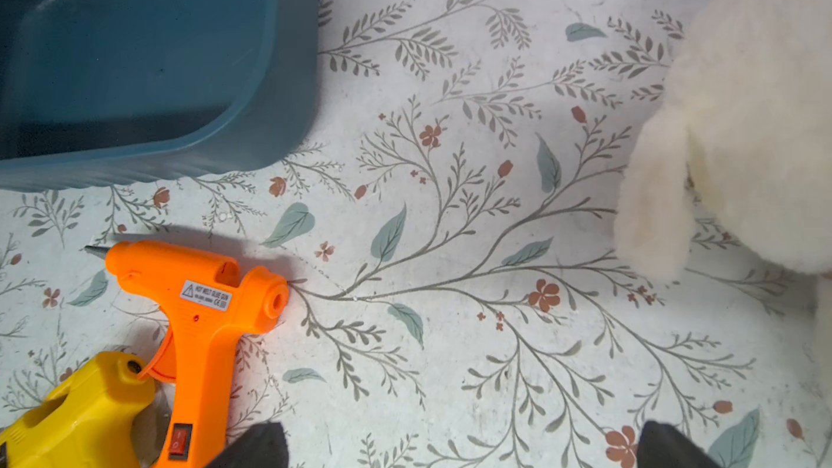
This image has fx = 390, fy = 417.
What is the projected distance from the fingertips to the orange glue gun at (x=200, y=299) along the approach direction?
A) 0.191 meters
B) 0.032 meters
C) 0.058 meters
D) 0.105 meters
D
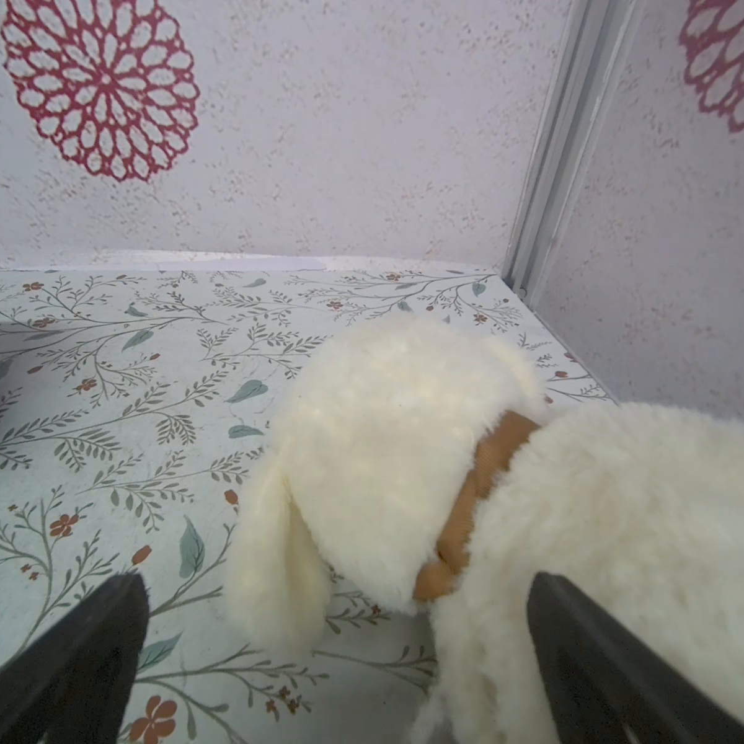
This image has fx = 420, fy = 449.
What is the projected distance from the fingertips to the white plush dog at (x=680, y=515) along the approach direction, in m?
0.019 meters.
